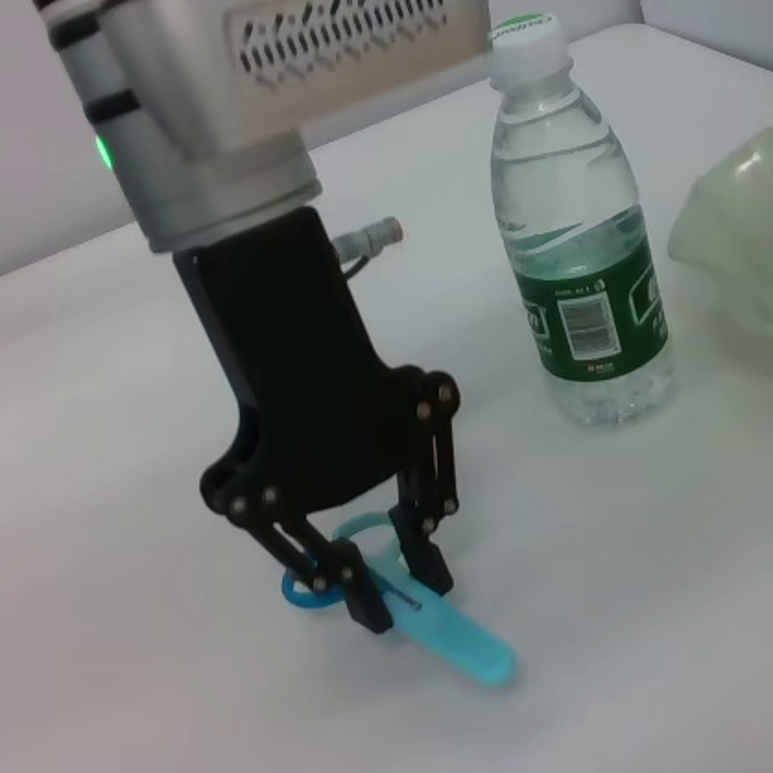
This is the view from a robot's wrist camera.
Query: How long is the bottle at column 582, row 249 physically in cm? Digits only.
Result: 17.9
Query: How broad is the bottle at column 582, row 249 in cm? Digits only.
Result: 5.8
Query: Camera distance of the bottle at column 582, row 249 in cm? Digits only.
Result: 44.8
